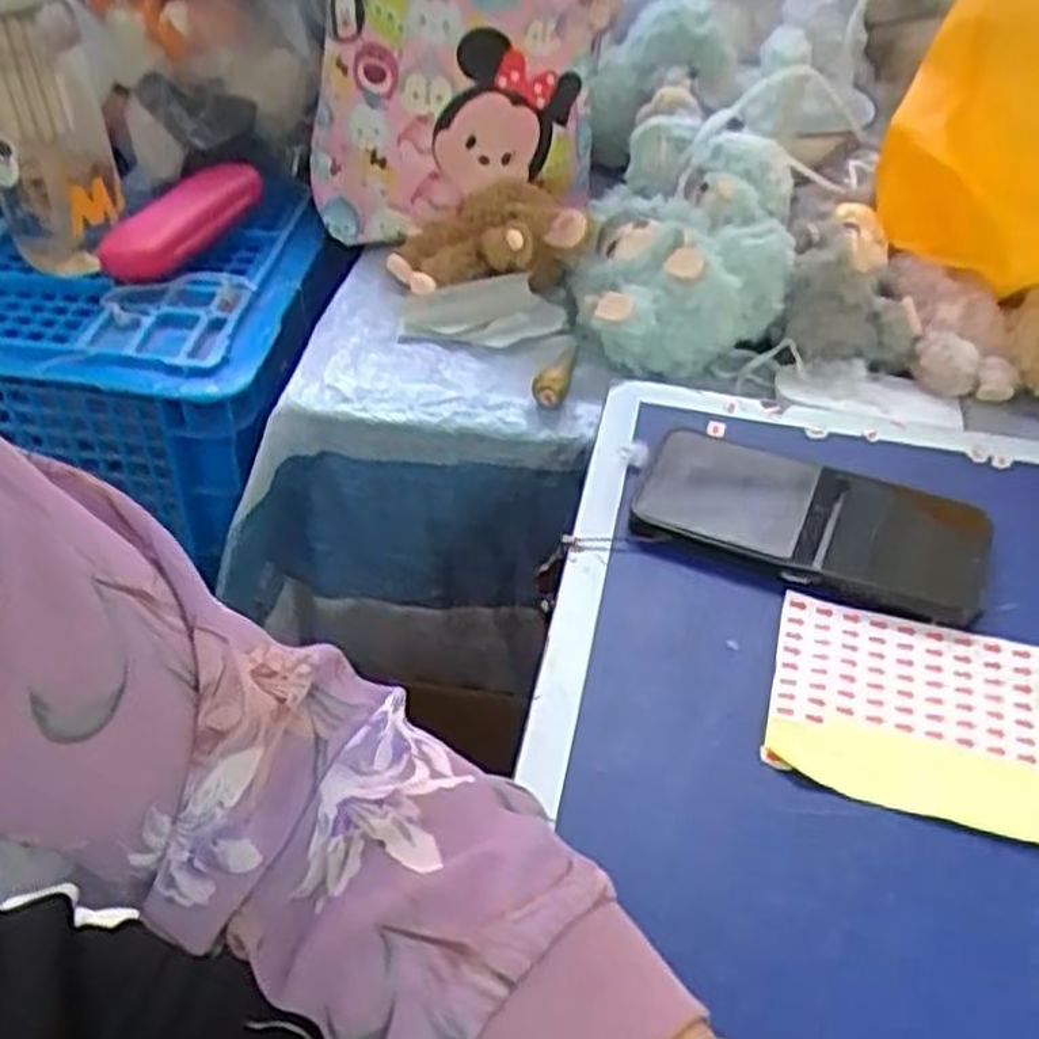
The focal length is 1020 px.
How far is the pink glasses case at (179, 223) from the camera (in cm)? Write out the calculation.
Edge pixels: (107, 275), (257, 171)
Physical size ≈ 12.5 cm
Size in the image = √((257 - 107)² + (275 - 171)²) = 183 px
Distance = focal length · physical size / size in the image = 1020 · 12.5 / 183 = 69.7 cm
